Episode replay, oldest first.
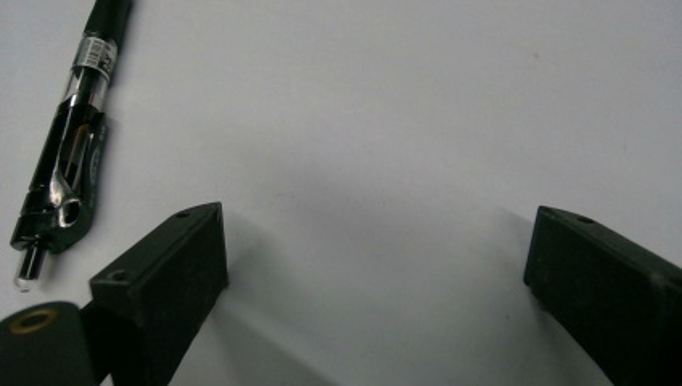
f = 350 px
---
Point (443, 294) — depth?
3.8 in
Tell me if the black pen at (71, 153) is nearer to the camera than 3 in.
no
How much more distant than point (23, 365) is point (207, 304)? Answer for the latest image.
1.4 in
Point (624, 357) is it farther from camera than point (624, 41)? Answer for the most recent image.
no
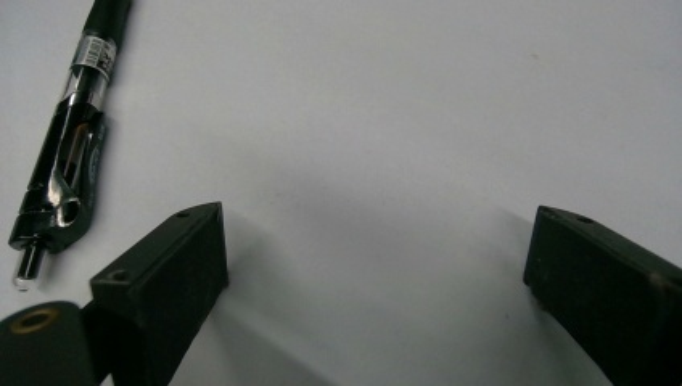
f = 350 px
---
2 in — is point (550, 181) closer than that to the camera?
no
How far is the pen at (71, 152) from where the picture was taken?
4.2 in
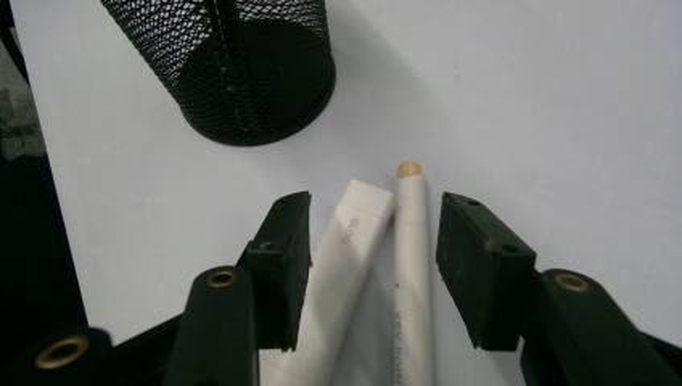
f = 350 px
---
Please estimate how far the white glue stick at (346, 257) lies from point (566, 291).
2.8 in
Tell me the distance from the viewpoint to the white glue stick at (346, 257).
4.8 in
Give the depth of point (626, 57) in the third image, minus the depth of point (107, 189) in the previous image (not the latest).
2.6 in
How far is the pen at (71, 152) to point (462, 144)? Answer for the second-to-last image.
5.0 in
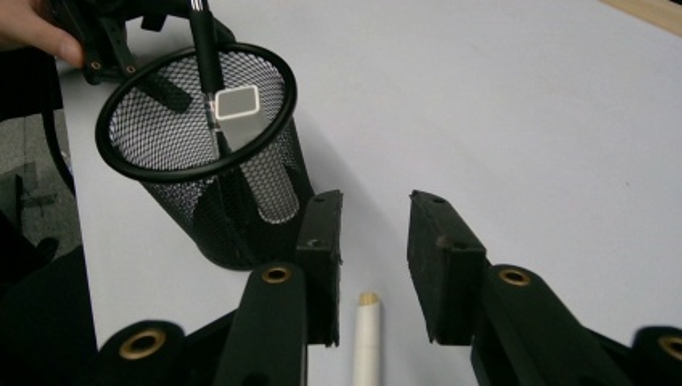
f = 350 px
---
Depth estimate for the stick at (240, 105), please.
6.4 in
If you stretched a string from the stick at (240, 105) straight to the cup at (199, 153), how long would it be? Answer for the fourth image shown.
2.1 in
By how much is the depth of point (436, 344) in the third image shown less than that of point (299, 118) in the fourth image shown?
6.3 in
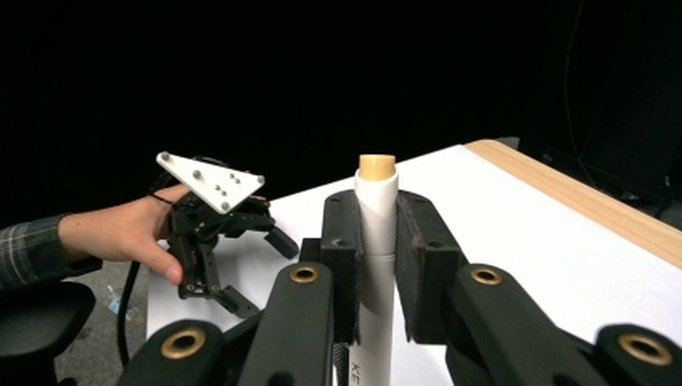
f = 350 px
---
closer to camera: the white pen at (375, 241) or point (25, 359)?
the white pen at (375, 241)
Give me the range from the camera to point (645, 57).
47.3 in
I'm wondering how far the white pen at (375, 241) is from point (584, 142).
67.9 in
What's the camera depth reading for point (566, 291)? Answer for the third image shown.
2.5 in
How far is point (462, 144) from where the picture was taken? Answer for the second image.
4.7 in
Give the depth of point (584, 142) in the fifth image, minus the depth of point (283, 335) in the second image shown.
54.1 in
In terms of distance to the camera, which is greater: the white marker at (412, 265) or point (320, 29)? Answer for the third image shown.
point (320, 29)
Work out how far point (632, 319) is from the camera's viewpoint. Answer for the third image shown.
4.9 in
